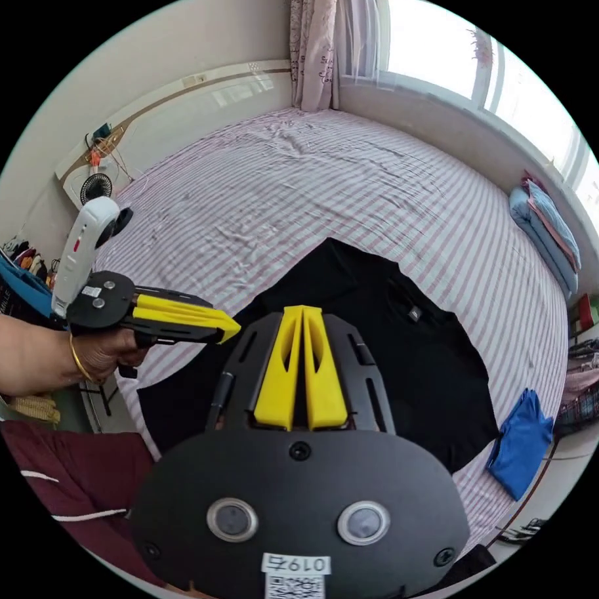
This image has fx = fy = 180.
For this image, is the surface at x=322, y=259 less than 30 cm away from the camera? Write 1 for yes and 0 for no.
0
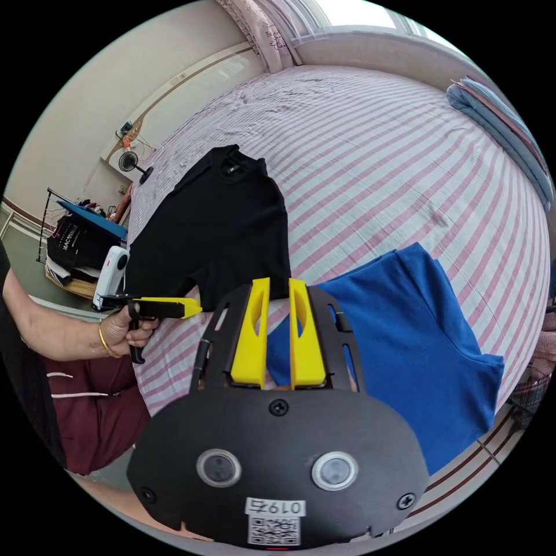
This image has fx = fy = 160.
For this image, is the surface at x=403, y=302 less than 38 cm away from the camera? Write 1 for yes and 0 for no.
1
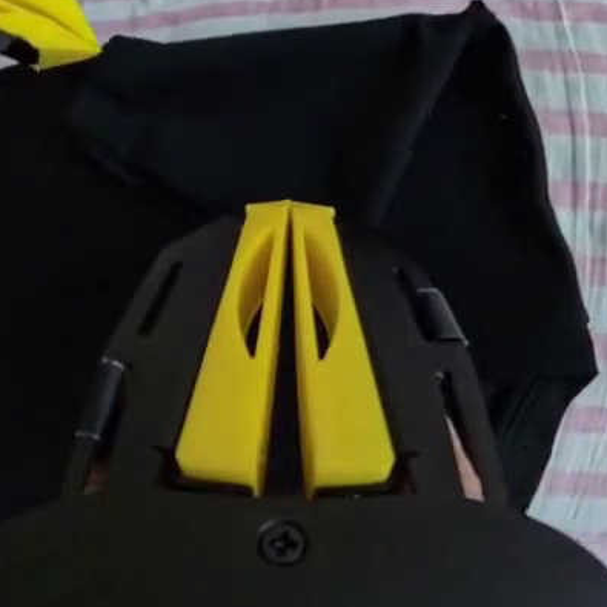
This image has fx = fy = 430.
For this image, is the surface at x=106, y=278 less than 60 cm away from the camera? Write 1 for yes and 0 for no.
1
